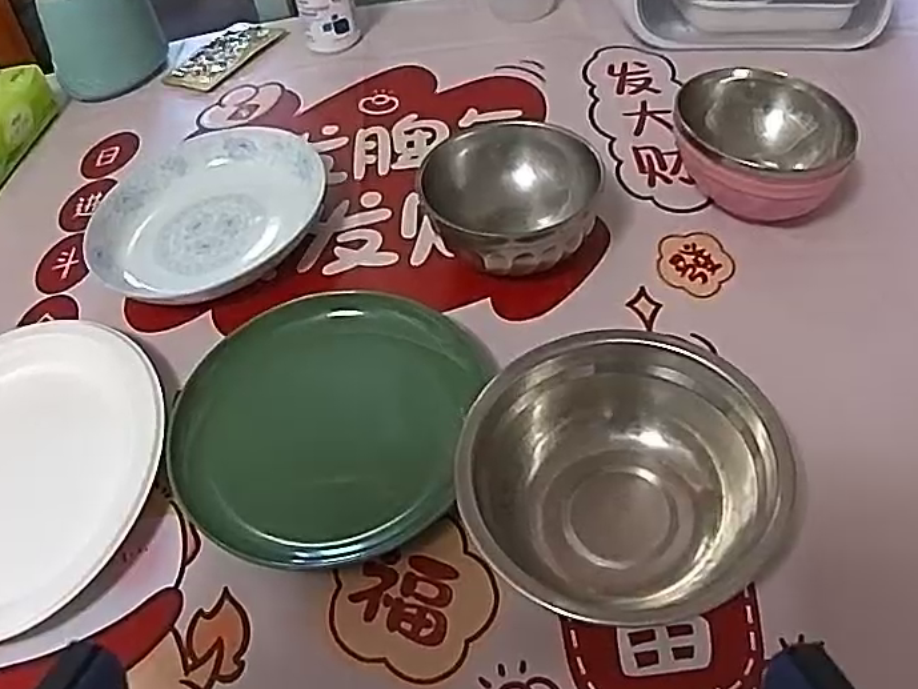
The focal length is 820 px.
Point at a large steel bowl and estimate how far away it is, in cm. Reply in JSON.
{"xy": [625, 472], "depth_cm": 40.5}
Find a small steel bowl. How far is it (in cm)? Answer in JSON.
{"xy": [512, 195], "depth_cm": 49.2}
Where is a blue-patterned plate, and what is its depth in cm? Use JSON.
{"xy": [205, 232], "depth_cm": 54.8}
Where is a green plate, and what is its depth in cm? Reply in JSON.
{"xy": [325, 428], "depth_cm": 43.8}
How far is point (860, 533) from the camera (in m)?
0.37
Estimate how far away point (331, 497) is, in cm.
41.4
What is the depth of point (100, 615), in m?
0.39
